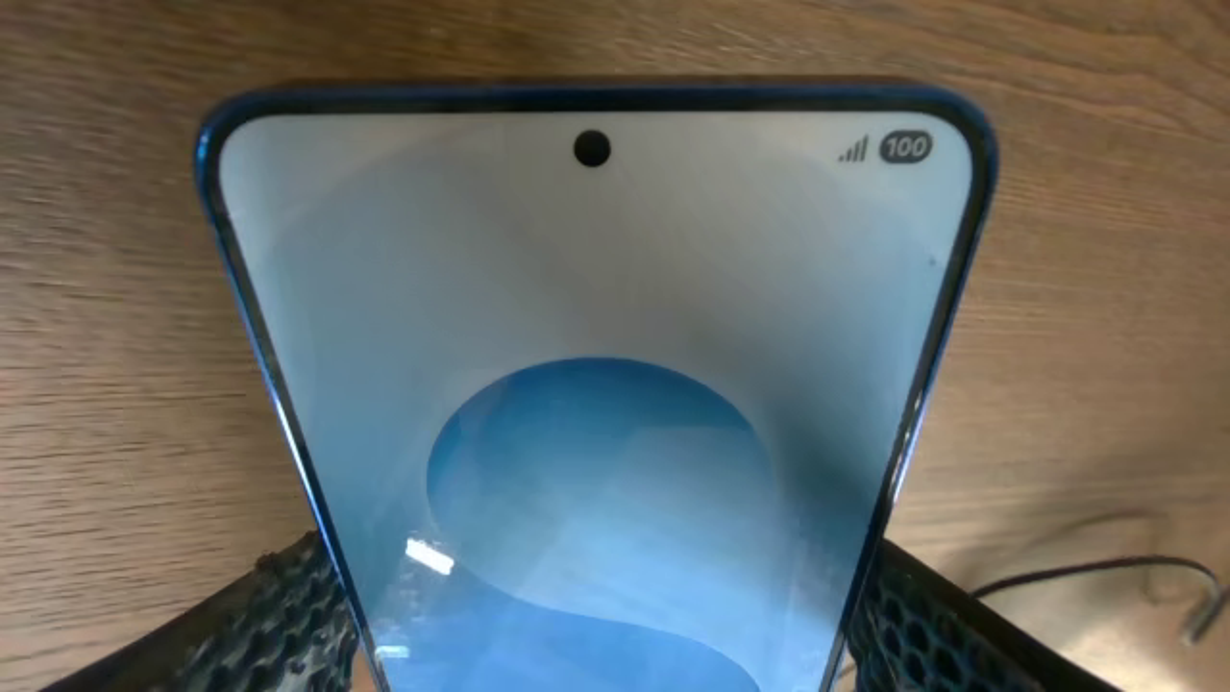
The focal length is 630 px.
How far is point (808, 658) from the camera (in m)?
0.091
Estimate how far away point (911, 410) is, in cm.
7.2
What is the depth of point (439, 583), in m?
0.083
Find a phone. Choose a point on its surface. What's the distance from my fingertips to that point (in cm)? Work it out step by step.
Where the fingertips would meet: at (609, 568), depth ≈ 9.5 cm
Phone: at (600, 289), depth ≈ 6.6 cm
Ahead = object depth - fingertip depth = 6.6 - 9.5 = -2.9 cm
Right of the fingertips ≈ -0.1 cm
Down from the fingertips ≈ -4.0 cm
Straight-line distance = √(ahead² + right² + down²) = √((-2.9)² + (-0.1)² + (-4.0)²) = 4.9 cm
